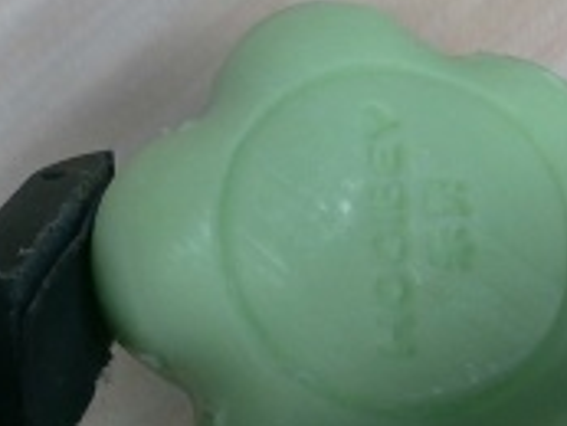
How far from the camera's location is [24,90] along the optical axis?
0.412ft

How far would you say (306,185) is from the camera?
0.235 ft

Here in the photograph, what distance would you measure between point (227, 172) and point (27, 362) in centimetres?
2.6

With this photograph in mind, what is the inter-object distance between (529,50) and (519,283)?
0.073 meters

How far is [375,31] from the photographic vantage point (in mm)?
77

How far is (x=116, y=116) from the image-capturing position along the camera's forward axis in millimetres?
127

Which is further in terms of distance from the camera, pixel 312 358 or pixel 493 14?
pixel 493 14

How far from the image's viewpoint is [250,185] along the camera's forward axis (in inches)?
2.84

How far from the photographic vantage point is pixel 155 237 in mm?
73

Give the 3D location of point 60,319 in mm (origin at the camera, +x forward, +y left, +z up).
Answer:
(75, 23, -11)

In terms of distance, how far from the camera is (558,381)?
0.075 meters

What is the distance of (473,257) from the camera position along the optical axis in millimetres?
73

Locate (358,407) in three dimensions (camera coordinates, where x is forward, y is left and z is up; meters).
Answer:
(0.073, -0.008, -0.019)

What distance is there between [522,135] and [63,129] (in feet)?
0.271

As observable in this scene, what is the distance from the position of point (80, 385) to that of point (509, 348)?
0.152 feet

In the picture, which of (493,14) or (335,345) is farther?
(493,14)

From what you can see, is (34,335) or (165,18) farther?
(165,18)

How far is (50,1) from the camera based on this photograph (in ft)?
0.411

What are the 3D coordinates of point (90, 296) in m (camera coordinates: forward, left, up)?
(0.082, 0.022, -0.009)

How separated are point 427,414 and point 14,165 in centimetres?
8.7
